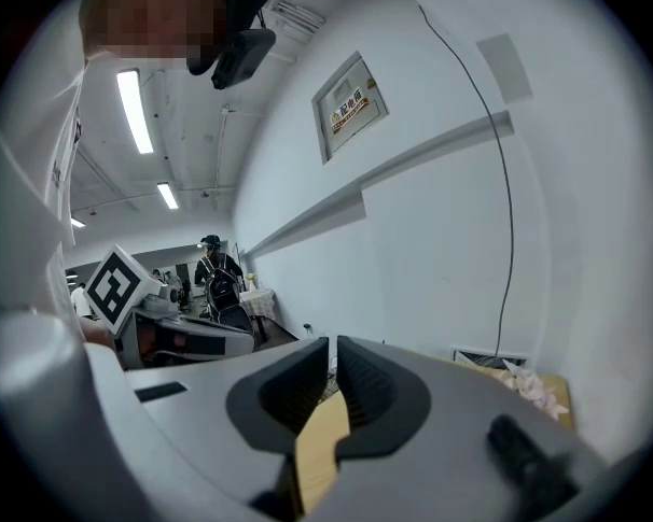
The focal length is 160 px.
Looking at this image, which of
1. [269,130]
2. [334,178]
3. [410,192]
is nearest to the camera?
[410,192]

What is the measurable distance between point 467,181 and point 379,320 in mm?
828

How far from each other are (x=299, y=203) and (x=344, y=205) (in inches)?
14.41

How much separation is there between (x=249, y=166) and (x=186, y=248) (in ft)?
11.328

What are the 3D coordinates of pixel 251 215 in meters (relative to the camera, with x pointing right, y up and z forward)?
(-1.228, 0.736, 2.480)

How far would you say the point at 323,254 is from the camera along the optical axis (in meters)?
1.291

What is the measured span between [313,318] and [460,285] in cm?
141.2

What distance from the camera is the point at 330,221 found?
116.0 cm

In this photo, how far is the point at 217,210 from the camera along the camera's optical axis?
4138 mm

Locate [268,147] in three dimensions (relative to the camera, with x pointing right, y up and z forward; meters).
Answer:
(-0.669, 1.294, 1.585)

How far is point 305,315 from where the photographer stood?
177.5 centimetres

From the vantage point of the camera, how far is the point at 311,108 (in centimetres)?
87.7

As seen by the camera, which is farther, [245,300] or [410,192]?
[245,300]

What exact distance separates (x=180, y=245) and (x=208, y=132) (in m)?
3.308

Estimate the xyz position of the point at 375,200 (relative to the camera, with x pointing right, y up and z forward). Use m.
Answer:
(0.225, 0.278, 0.702)

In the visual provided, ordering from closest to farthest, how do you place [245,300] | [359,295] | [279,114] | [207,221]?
[359,295] → [279,114] → [245,300] → [207,221]

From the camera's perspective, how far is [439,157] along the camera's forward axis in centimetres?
44.5

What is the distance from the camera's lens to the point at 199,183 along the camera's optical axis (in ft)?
10.204

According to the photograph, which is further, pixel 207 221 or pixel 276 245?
pixel 207 221

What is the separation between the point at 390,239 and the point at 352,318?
2.242 ft

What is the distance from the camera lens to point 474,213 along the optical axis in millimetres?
401

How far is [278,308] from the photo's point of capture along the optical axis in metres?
2.591

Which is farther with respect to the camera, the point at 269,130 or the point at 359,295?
the point at 269,130
